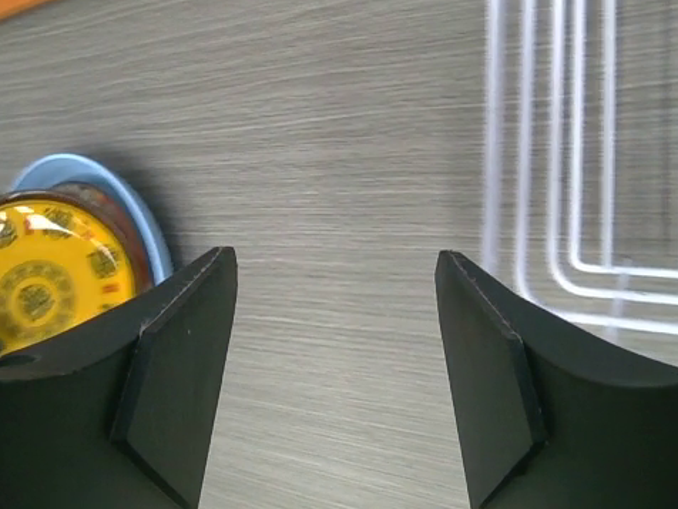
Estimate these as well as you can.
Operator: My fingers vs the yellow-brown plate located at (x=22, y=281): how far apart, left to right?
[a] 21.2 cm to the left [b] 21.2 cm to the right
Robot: [a] 21.2 cm to the left
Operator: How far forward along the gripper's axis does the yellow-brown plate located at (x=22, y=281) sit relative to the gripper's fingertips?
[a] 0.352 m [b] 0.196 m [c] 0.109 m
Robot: [c] 0.109 m
